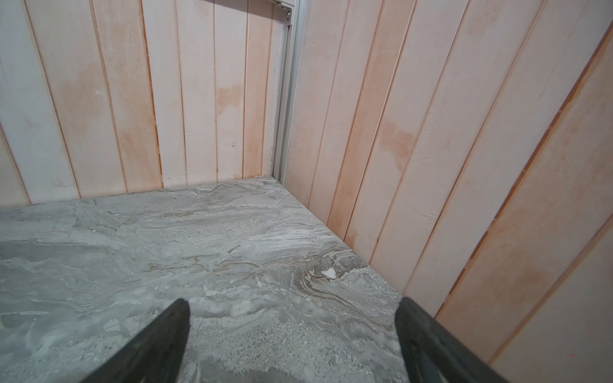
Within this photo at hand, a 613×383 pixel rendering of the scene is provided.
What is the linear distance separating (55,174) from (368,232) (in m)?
0.567

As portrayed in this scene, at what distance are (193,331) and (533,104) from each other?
0.409 m

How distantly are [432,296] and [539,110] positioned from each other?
0.246 meters

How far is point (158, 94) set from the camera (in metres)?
0.410

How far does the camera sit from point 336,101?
16.50 inches

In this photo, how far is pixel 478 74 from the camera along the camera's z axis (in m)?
0.248

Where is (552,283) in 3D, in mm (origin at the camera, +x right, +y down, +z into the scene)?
(260, 89, 219)

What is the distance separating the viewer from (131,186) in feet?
1.442

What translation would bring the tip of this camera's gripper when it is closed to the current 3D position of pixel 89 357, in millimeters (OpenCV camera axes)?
(-187, 89, 96)

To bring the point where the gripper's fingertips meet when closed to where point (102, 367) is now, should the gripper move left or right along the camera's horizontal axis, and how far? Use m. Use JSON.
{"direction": "left", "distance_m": 0.056}

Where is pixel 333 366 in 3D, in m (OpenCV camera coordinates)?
(0.036, 0.164, 0.214)

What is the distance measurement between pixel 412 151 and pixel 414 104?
62 millimetres

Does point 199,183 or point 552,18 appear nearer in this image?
point 552,18

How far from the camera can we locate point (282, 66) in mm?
505

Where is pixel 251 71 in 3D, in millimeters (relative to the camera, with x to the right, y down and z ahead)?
(-104, -244, 475)

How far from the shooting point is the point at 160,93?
0.411 m

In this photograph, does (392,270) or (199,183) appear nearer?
(392,270)

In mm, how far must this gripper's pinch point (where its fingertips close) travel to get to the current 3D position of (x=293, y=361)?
160

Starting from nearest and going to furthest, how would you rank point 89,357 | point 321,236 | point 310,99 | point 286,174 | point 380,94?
1. point 89,357
2. point 380,94
3. point 321,236
4. point 310,99
5. point 286,174

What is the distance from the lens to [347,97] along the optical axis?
0.397 m

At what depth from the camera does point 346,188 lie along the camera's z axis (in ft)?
1.397

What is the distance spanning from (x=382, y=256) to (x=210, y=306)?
280mm

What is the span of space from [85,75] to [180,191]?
0.234 m

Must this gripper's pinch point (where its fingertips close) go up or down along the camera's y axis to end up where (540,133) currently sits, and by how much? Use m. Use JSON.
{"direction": "up", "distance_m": 0.104}

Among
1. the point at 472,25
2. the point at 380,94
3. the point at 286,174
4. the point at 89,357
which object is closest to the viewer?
the point at 89,357

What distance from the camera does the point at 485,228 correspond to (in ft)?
0.849

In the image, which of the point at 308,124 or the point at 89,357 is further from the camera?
the point at 308,124
